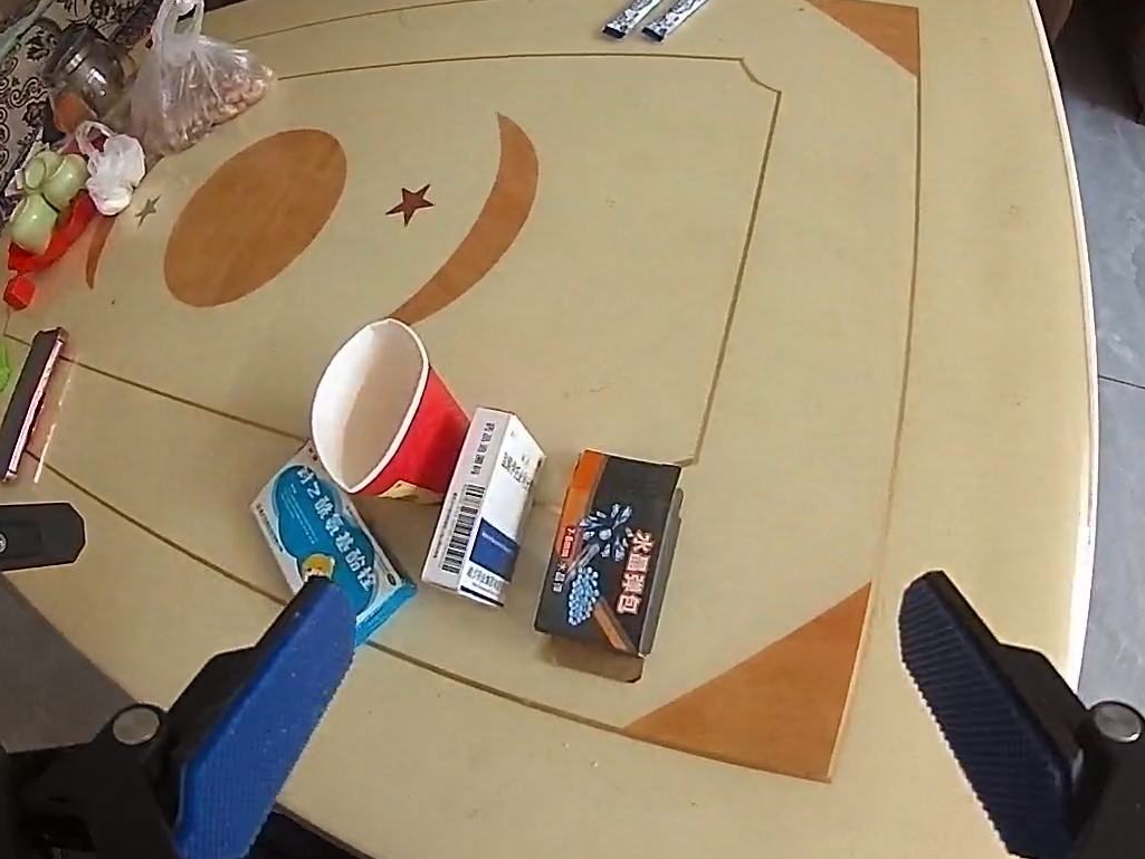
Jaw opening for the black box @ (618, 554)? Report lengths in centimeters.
5.4 cm
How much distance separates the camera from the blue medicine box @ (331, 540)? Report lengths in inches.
13.6 in
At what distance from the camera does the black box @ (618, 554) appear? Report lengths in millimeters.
308 mm
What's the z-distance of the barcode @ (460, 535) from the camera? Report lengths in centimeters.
29.1 cm
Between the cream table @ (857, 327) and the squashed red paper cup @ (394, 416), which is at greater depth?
The cream table
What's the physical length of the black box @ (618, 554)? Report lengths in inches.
3.6 in
